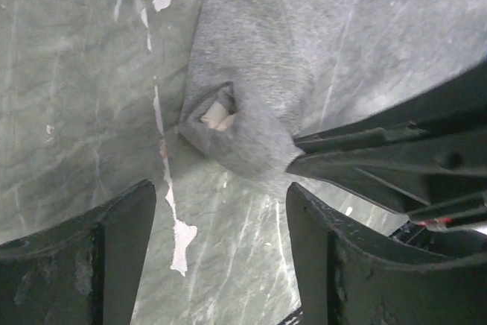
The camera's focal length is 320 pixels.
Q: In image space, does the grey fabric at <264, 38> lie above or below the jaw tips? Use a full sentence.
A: The grey fabric at <264, 38> appears above the jaw tips in the 2D image.
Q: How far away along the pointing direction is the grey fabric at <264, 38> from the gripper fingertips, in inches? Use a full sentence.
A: To be level with the grey fabric at <264, 38>, the gripper must still advance 3.4 inches.
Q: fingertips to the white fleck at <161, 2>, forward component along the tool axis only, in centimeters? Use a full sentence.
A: The gripper's remaining advance to be level with the white fleck at <161, 2> is 6.2 centimeters.
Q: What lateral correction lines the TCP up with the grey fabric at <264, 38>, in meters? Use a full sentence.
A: The side offset from the fingertips to the grey fabric at <264, 38> works out to 0.024 meters to the right.
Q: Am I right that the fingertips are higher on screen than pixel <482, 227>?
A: Yes.
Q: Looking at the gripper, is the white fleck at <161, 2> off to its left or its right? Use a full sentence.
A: The side of the gripper that the white fleck at <161, 2> is on is the left.
